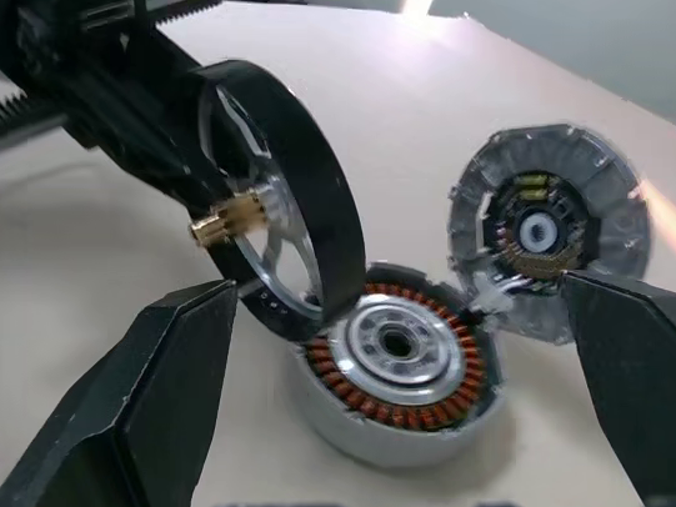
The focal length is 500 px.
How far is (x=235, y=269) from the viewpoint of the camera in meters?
0.18

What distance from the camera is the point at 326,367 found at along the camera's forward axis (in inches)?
7.44

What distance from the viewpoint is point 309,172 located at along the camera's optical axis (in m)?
0.12

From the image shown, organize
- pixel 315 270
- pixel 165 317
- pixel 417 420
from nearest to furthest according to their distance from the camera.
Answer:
pixel 165 317 < pixel 315 270 < pixel 417 420

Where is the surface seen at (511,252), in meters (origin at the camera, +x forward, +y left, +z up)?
(0.208, -0.073, 0.000)

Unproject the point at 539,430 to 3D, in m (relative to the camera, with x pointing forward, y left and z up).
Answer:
(0.220, -0.089, -0.078)

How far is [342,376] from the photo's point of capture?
0.19m

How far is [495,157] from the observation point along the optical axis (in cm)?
20.7

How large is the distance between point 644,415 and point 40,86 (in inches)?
7.43

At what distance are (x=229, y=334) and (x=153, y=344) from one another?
0.03m

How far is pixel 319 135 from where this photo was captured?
0.13 metres

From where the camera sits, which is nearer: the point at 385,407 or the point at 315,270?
the point at 315,270

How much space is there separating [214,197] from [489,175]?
122mm

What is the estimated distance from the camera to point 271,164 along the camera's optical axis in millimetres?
127

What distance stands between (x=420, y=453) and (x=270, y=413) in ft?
0.20

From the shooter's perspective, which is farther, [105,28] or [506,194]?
[506,194]

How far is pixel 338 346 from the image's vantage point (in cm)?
19.8

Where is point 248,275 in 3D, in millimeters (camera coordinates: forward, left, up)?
(181, 33, -8)

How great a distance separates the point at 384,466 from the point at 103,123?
0.16 meters

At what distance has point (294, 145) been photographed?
0.12 metres

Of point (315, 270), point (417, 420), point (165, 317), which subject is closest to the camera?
point (165, 317)

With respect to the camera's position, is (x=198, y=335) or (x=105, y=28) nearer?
(x=198, y=335)

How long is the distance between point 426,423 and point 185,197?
11.4cm
